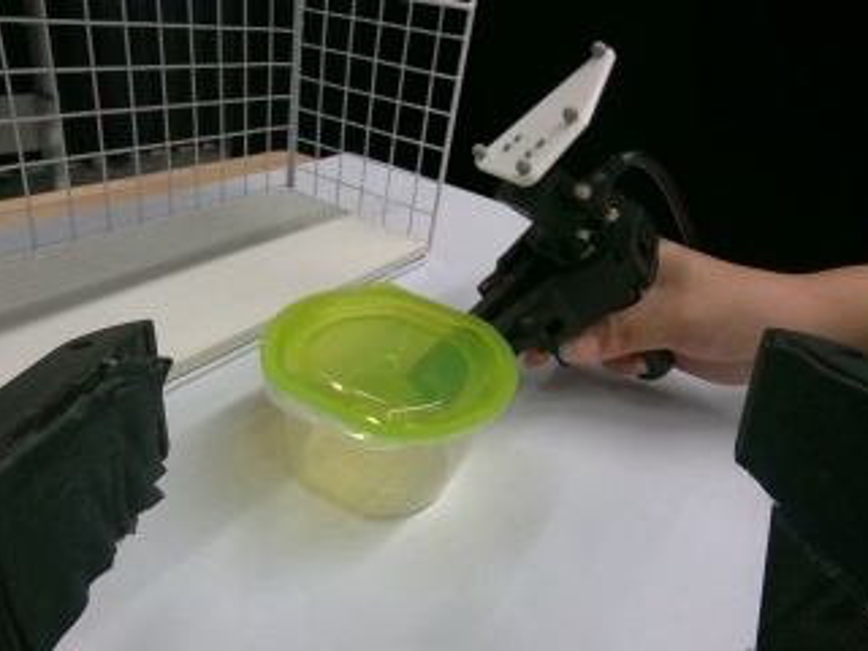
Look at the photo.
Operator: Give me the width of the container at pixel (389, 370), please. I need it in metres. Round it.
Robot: 0.09
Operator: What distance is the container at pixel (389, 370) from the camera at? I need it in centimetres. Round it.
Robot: 26
